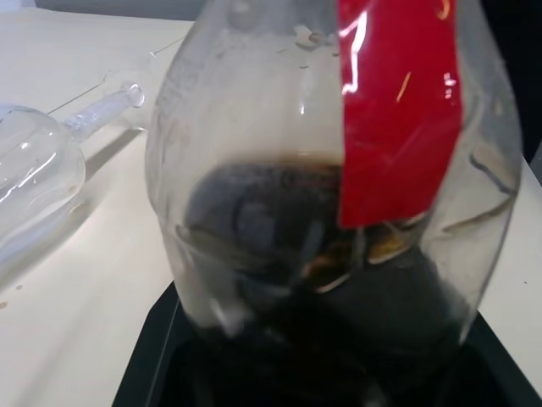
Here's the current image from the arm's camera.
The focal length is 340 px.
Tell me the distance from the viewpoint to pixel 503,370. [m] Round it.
0.06
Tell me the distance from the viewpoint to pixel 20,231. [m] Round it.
0.18
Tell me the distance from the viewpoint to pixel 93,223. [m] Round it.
0.20
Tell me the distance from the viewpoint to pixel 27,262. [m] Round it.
0.17
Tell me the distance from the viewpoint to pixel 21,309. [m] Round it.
0.15
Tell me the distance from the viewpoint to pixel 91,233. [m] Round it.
0.19
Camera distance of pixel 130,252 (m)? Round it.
0.18
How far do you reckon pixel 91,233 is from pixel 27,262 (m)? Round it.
0.03
